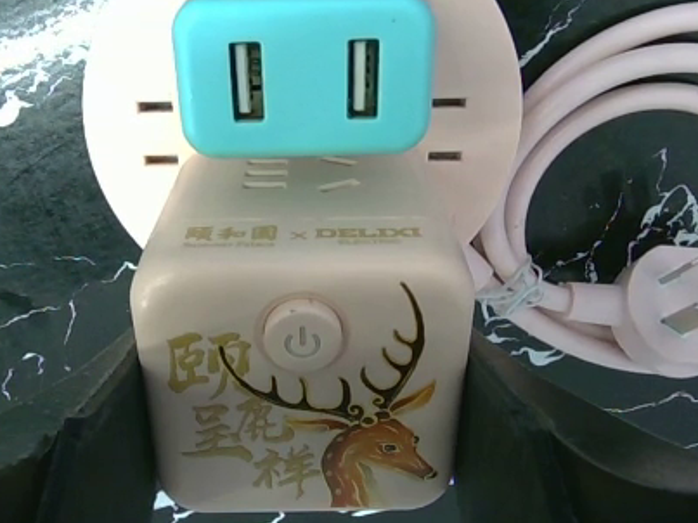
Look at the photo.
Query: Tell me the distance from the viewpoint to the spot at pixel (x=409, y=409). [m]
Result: 0.111 m.
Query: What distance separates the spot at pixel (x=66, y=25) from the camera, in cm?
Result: 16.7 cm.
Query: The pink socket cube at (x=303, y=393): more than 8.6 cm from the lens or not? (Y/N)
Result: Y.
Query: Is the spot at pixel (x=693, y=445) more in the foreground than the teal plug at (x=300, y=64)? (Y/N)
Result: N.
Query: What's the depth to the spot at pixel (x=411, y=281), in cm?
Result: 10.7 cm.
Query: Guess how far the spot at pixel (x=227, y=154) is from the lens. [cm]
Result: 11.4 cm.
